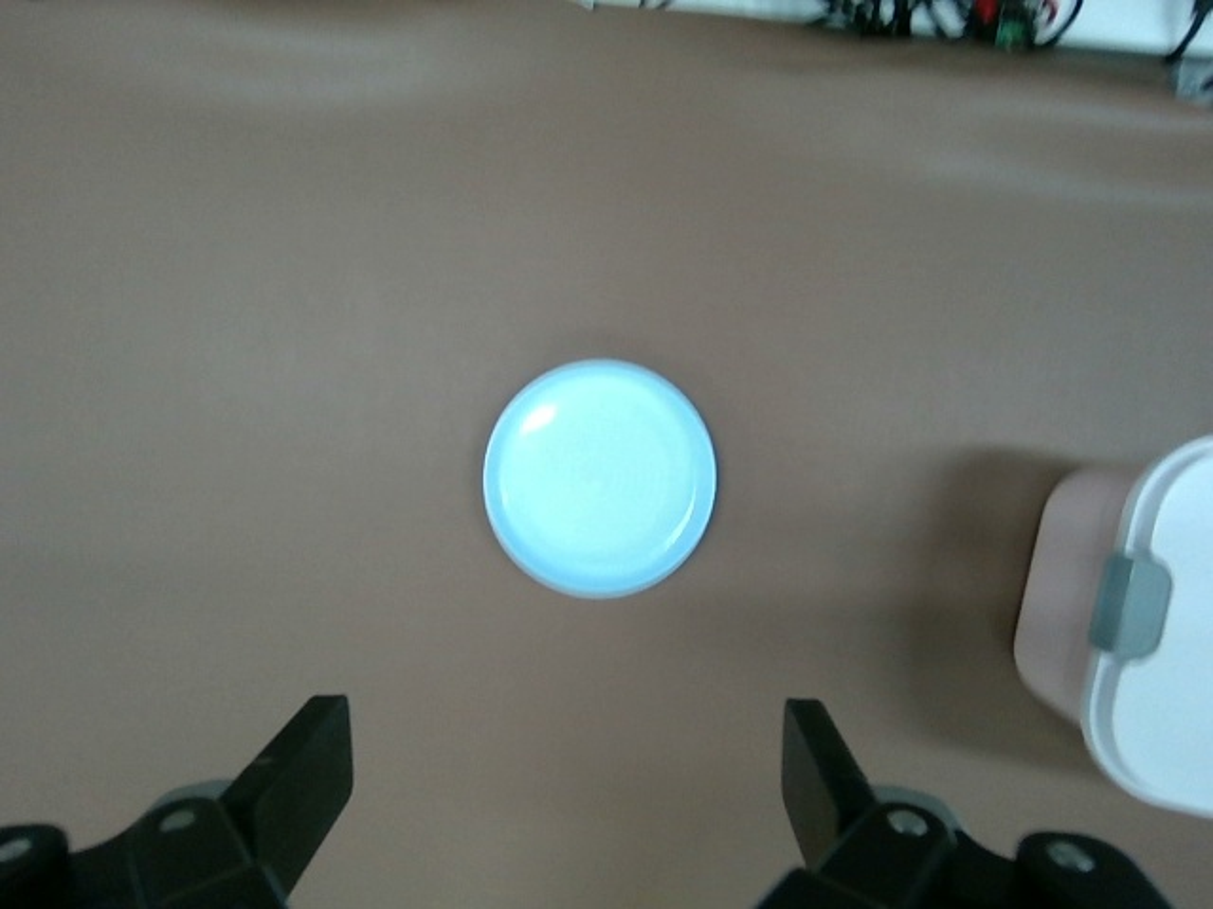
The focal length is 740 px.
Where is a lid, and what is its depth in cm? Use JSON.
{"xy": [1147, 718], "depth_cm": 45.7}
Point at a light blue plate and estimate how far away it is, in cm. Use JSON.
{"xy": [599, 463], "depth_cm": 60.1}
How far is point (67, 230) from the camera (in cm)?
59.7
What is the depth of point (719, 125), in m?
0.598
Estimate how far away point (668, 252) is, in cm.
60.1
